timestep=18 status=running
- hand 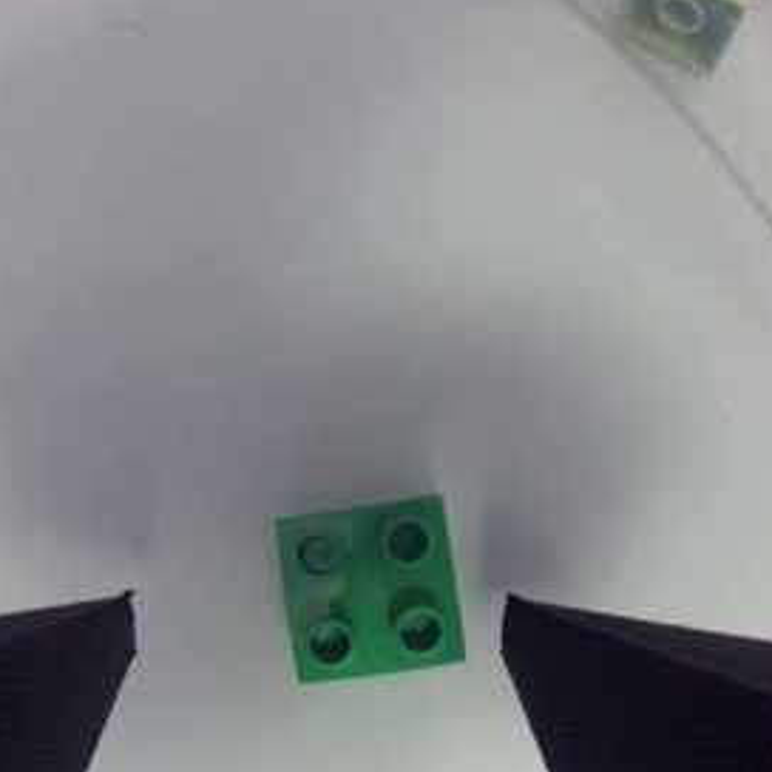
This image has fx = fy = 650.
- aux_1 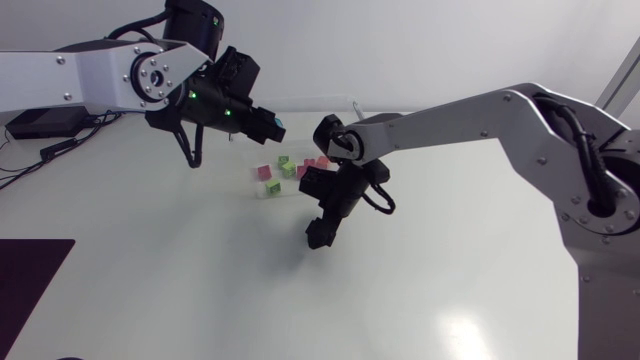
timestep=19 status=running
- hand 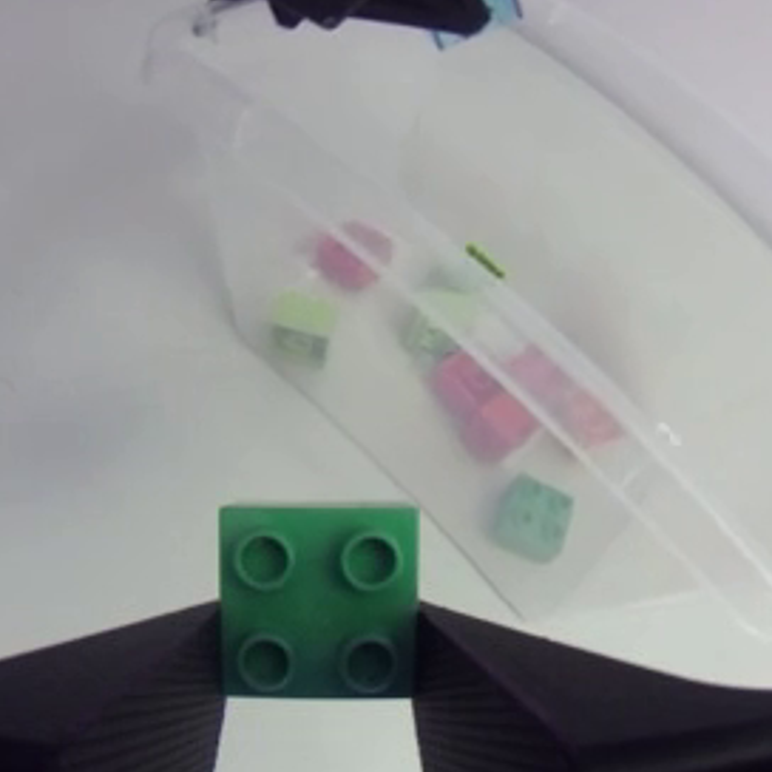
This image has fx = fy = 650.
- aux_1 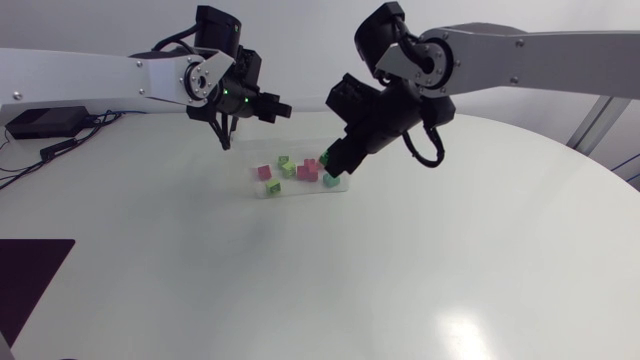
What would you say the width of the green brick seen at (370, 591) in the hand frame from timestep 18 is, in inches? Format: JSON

{"value_in": 1.2}

